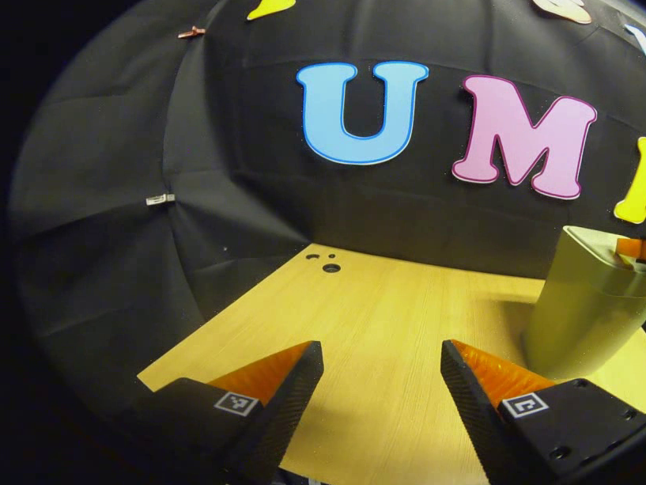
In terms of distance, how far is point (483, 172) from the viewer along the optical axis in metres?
0.501

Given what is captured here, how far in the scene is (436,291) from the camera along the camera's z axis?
2.062 ft

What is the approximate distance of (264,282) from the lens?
71.8 cm

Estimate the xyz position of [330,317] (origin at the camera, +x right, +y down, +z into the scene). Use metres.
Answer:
(0.011, 0.197, 0.566)

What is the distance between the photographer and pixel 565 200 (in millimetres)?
417

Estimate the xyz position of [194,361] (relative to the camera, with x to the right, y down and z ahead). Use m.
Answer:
(-0.282, 0.271, 0.421)

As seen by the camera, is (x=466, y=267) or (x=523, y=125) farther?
(x=466, y=267)

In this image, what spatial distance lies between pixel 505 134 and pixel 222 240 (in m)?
0.946

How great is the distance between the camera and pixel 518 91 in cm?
34.8

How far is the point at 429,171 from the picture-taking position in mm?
570

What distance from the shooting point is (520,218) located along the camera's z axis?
1.686 feet

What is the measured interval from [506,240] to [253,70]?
973 mm

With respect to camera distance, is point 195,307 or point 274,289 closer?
point 274,289

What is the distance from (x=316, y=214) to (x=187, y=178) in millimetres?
478

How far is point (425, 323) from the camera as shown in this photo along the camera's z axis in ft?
1.694

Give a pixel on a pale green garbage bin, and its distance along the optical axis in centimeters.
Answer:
(587, 309), 18.5 centimeters

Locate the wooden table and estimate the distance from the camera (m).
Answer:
(377, 320), 0.545 m

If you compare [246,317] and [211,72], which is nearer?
[246,317]

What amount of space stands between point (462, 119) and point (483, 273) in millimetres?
540
